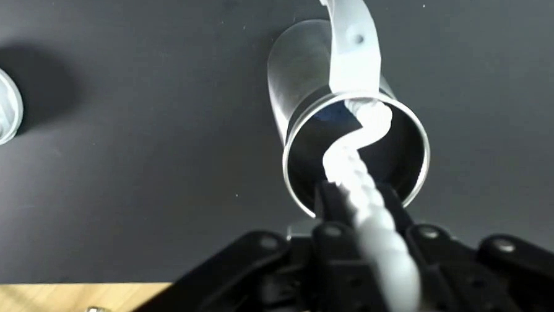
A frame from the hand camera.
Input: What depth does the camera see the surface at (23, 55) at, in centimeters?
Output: 46 centimeters.
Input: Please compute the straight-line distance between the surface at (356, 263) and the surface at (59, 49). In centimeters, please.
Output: 45 centimeters.
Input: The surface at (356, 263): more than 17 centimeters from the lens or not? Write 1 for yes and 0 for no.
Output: 0
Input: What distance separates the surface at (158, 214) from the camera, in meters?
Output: 0.55 meters.
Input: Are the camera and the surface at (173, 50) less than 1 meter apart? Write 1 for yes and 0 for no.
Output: 1
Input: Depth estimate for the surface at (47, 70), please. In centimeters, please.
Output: 47 centimeters.
